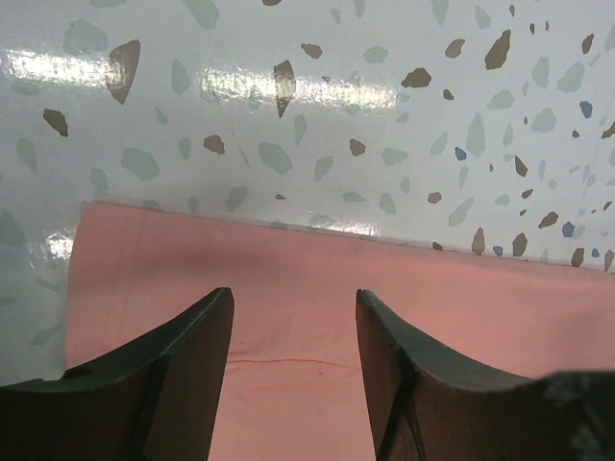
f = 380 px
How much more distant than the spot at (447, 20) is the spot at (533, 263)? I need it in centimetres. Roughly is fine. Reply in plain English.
8 cm farther.
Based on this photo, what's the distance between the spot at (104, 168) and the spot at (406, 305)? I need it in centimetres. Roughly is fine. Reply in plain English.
Around 20 cm.
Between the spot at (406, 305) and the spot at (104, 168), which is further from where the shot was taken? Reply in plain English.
The spot at (406, 305) is farther.
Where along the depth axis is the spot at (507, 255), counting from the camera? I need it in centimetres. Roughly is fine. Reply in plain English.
Somewhere near 28 cm.
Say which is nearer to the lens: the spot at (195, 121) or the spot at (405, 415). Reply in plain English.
The spot at (405, 415) is closest.
